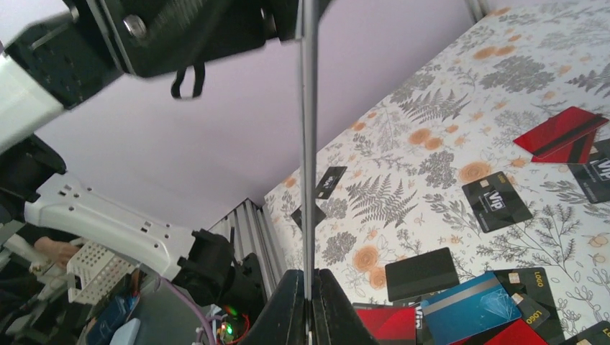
**If the photo is rotated 90 degrees clockwise, which ends up farther right: the red card @ (575, 122) or the black credit card @ (422, 274)?
A) the black credit card B) the red card**
B)

**Suppose the black Vip card @ (335, 172) leans over sideways onto the red card @ (575, 122). Which side of the black Vip card @ (335, 172) should be propped, right or left, camera's view?
A) left B) right**
B)

**Which way would you flick the red card @ (575, 122), right or left from the camera's view, to widen its gap to the black Vip card @ (335, 172)?
A) right B) left**
A)

**Which wording, farther from or closer to, turns 'the black Vip card @ (335, 172) is ___ the lens than the red card @ (575, 122)' into an incorrect statement?
A) farther from B) closer to**
B)

**Which vertical edge of the picture, left or right, is furthest from the black credit card @ (422, 274)?
A) right B) left**
B)

